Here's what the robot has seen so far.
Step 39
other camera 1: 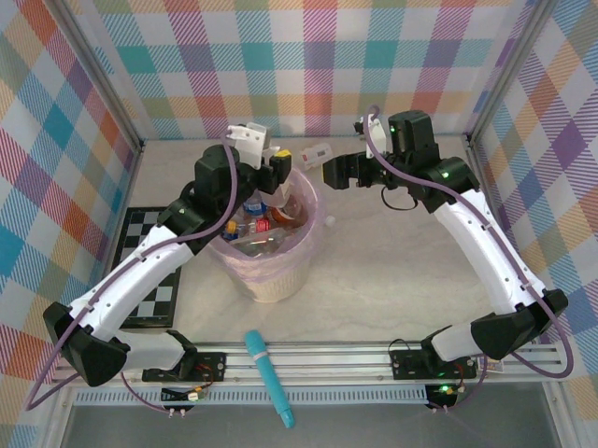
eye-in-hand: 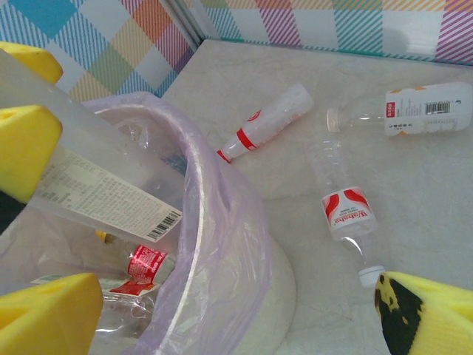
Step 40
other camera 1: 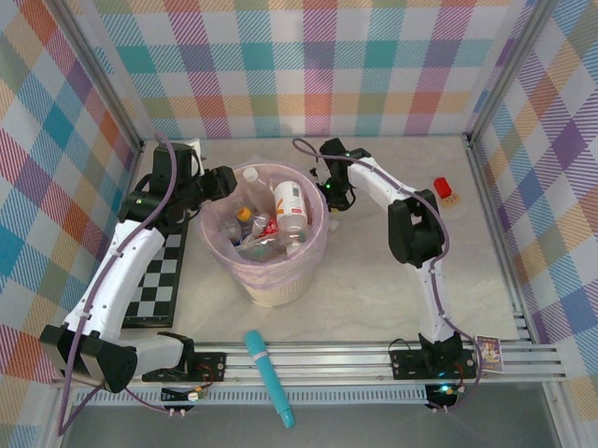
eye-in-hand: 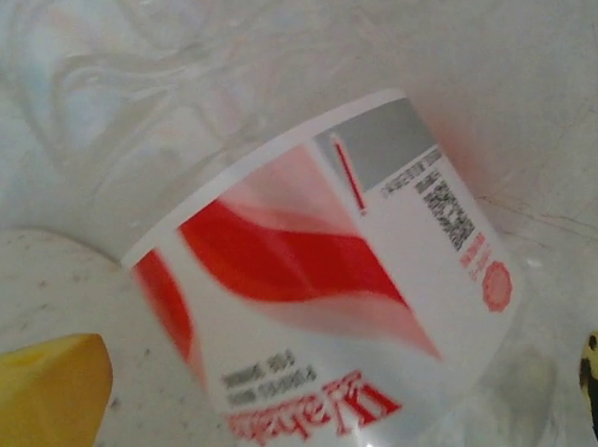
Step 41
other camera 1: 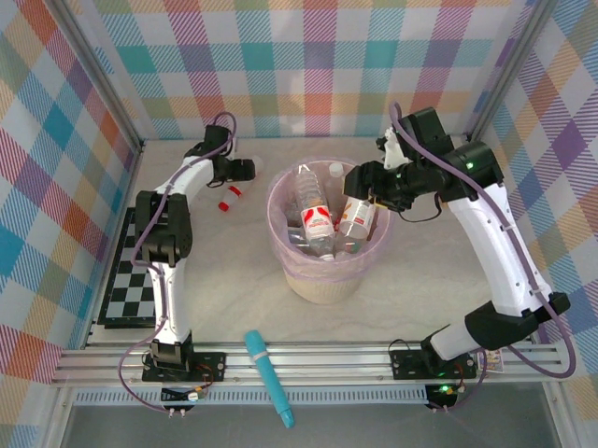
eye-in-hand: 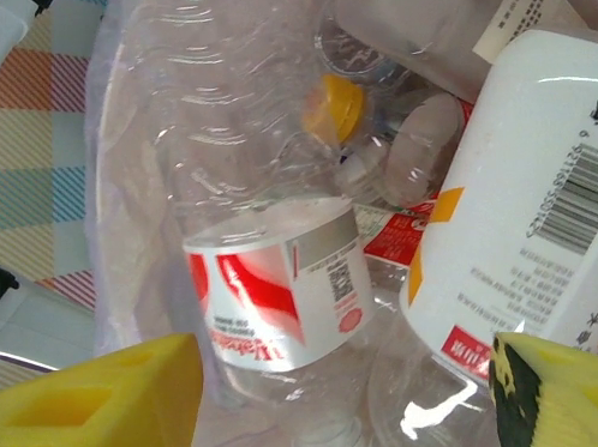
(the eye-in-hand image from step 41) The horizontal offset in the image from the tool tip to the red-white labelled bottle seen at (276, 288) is 2.3 centimeters to the left.
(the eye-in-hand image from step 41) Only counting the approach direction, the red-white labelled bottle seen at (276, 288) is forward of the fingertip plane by 6.4 centimeters.
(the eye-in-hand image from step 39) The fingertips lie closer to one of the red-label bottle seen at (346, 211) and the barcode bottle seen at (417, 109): the red-label bottle.
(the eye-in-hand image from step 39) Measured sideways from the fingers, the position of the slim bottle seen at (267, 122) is 5.8 centimeters to the right.
